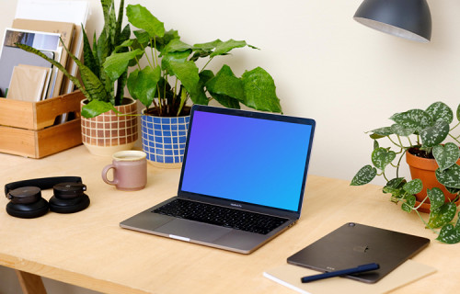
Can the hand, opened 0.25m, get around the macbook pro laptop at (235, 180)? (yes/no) No.
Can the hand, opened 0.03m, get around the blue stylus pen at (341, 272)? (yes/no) Yes.
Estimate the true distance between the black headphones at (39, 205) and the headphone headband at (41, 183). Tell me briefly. My estimate is 0.15m.
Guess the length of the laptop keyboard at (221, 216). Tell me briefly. It's about 0.27m long.
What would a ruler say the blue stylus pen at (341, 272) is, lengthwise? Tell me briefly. Around 0.15m, longest side.
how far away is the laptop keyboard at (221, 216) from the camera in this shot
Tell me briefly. The laptop keyboard at (221, 216) sits about 2.10m away.
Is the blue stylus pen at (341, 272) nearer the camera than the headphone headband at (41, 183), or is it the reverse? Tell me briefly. The closer one is the blue stylus pen.
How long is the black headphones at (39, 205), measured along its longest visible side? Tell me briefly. Approximately 0.17m.
